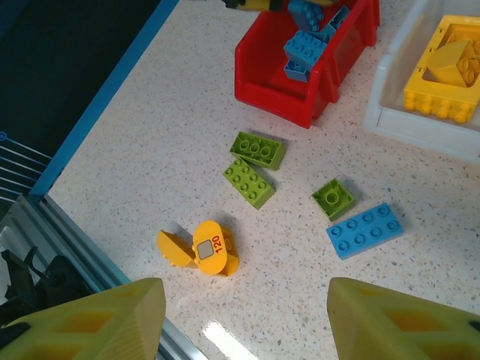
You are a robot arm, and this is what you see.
1. From the camera's view, to which side is the orange-yellow brick @ (446, 71) displaced from the gripper, left or right? Return JSON.
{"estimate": "right"}
2. Moving the center of a region of interest from the flat blue brick @ (365, 230) over to the orange-yellow brick @ (446, 71), is the horizontal move to the right or left? Return JSON.
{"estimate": "right"}
3. If fog creeps into the image from the bottom edge, which of the flat blue brick @ (365, 230) or the orange-yellow brick @ (446, 71) is swallowed first? Return JSON.
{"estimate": "the flat blue brick"}
4. If the photo is revealed on screen with a downward wipe, which of the flat blue brick @ (365, 230) or the orange-yellow brick @ (446, 71) shows up first? Return JSON.
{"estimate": "the orange-yellow brick"}
